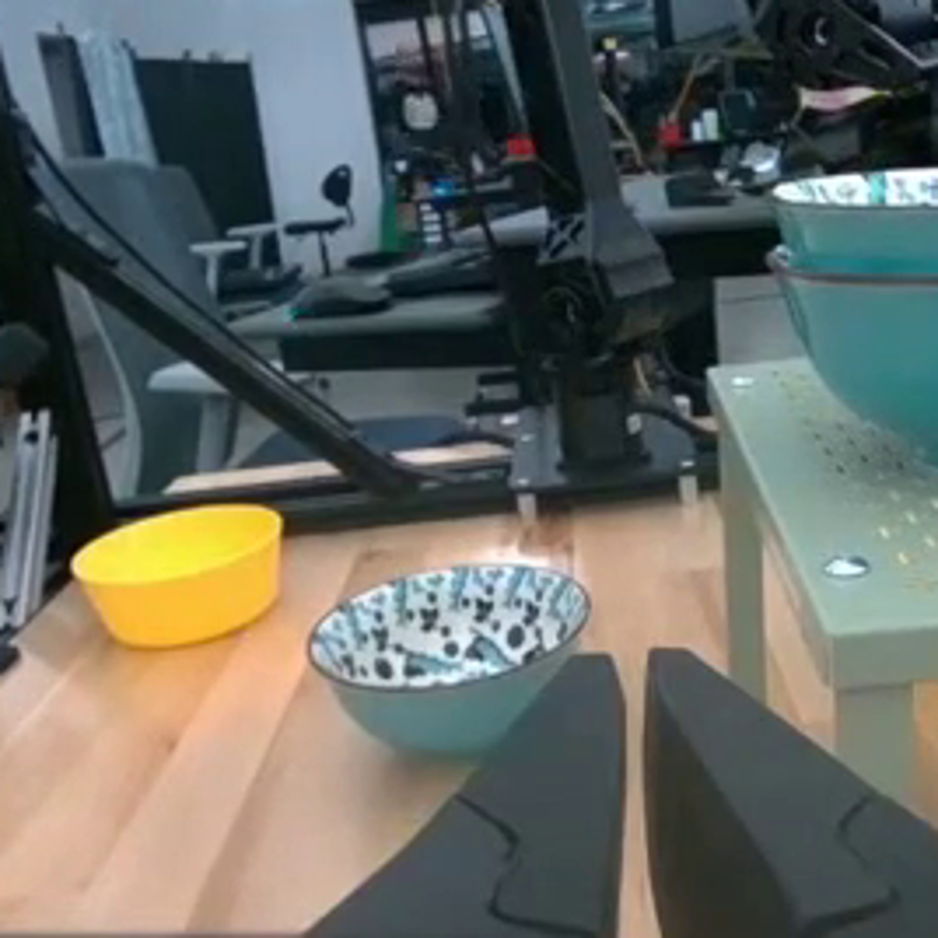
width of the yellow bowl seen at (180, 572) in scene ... 10.3 centimetres
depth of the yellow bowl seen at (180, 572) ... 60.9 centimetres
